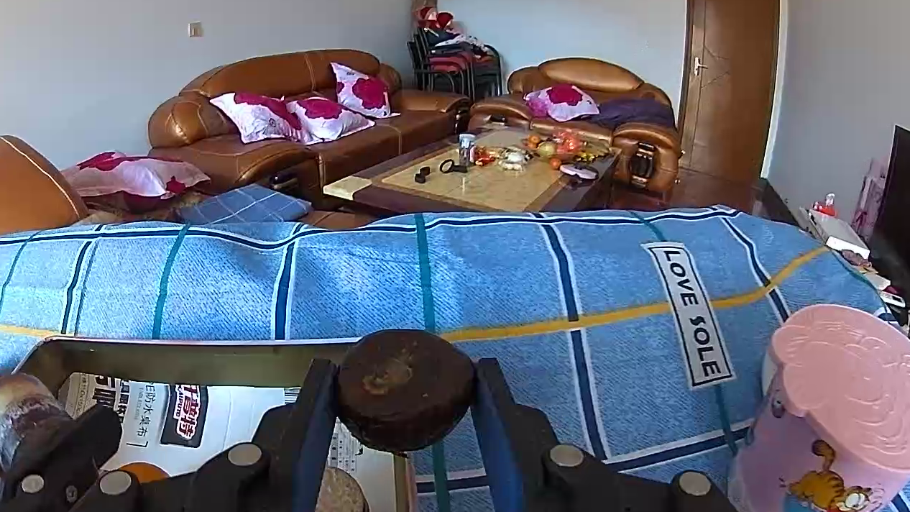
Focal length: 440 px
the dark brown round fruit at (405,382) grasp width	0.034 meters
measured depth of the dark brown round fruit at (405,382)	0.106 meters
